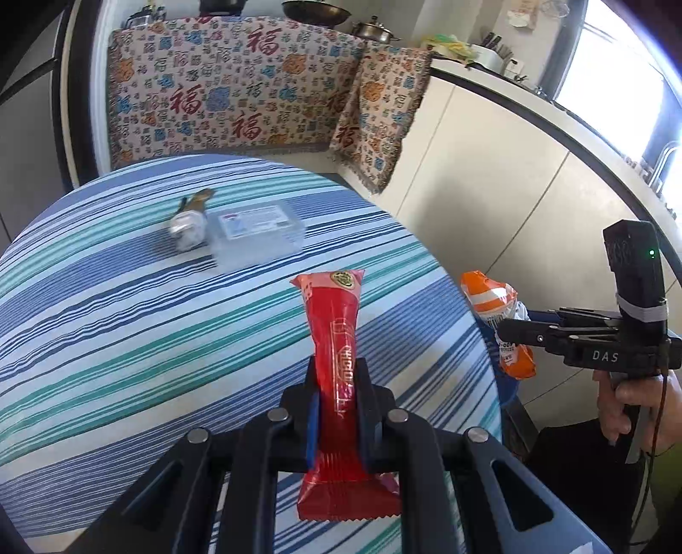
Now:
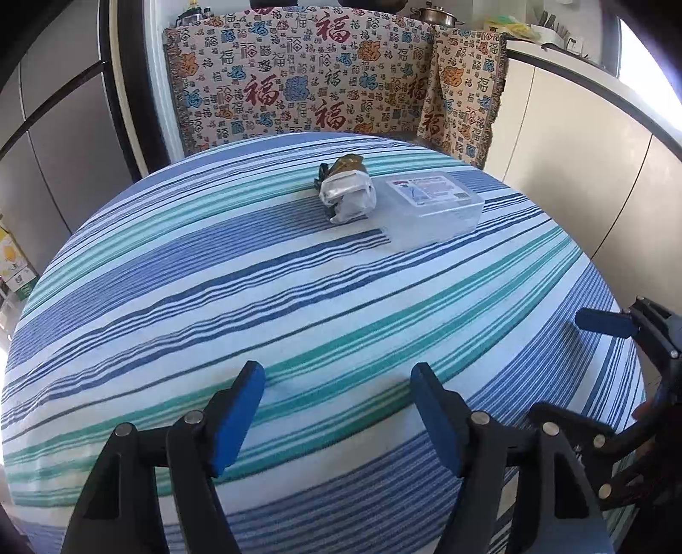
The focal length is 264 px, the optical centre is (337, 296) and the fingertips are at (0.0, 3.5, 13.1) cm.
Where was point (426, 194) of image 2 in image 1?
[246, 226]
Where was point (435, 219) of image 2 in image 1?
[253, 246]
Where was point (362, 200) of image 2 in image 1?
[193, 235]
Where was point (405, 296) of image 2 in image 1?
[212, 310]
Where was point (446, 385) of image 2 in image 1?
[222, 378]
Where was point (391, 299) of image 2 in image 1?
[201, 312]
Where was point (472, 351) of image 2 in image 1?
[256, 353]
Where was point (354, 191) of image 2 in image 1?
[187, 228]
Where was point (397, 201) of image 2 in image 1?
[217, 235]
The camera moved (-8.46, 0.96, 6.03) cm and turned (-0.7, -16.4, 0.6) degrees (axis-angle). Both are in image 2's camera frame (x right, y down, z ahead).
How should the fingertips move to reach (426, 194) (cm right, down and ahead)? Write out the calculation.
In image 1: (246, 226)
Lens distortion: too large to triangulate
Depth ≈ 18.5 cm
Right of the camera ≈ 6.9 cm
Down from the camera ≈ -7.9 cm
Offset = (right, down, depth) - fingertips = (6.9, -7.9, 18.5) - (0.0, 3.5, 13.1) = (6.9, -11.4, 5.4) cm
If I closed now, would that point be between the fingertips? no
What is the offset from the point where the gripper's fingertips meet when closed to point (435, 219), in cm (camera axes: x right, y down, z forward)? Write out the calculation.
In image 1: (253, 246)
Lens distortion: too large to triangulate
Depth ≈ 17.7 cm
Right of the camera ≈ 7.2 cm
Down from the camera ≈ -5.6 cm
Offset = (right, down, depth) - fingertips = (7.2, -5.6, 17.7) - (0.0, 3.5, 13.1) = (7.2, -9.1, 4.6) cm
If I closed now, would that point be between the fingertips? no
